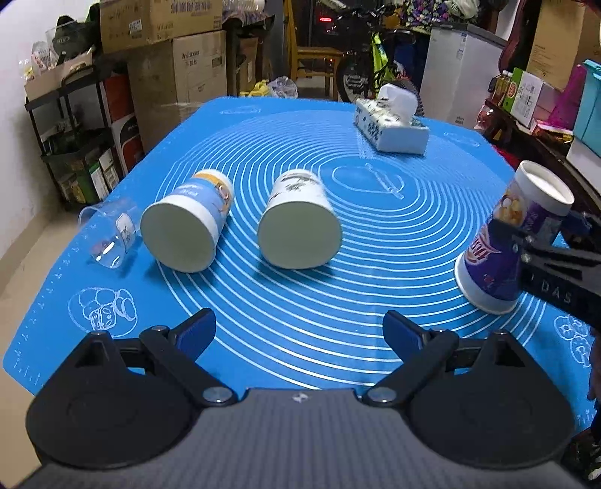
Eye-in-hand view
- So is the white cup at [299, 226] further from the camera than 16 centimetres, would you say? True or false?
- true
- How long would a straight line from the blue-and-white cup at [188, 230] to point [308, 330] be?
- ~11.8 centimetres
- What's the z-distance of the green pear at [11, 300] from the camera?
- no green pear visible
- What is the distance between point [379, 292] and point [372, 309], measured point to point?
- ~1.9 centimetres
- Is the tissue box more remote from the camera than point [433, 136]? True or false?
- false
